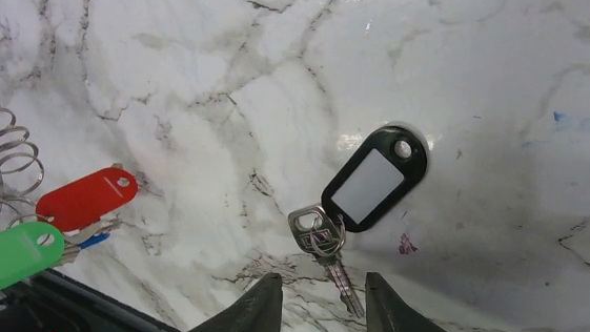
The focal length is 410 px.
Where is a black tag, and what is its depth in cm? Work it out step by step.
Position in the image: (389, 164)
Edges: (353, 155), (398, 200)
Size in the image = √((398 − 353)² + (200 − 155)²) = 64 px
True size ≈ 2.2 cm
Depth = focal length × true size ÷ size in the image = 410 × 2.2 ÷ 64 = 14.1 cm
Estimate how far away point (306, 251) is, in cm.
17.7
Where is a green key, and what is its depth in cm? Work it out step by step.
Position in the image: (28, 251)
Edges: (15, 227), (36, 272)
Size in the image = √((36 − 15)² + (272 − 227)²) = 50 px
True size ≈ 2.1 cm
Depth = focal length × true size ÷ size in the image = 410 × 2.1 ÷ 50 = 17.2 cm
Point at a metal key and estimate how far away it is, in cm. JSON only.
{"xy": [321, 240], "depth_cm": 16.9}
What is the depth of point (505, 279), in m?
0.13
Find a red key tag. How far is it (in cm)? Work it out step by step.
Position in the image: (78, 204)
Edges: (44, 220), (133, 179)
Size in the image = √((133 − 44)² + (220 − 179)²) = 98 px
True size ≈ 4.8 cm
Depth = focal length × true size ÷ size in the image = 410 × 4.8 ÷ 98 = 20.1 cm
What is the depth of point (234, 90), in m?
0.16
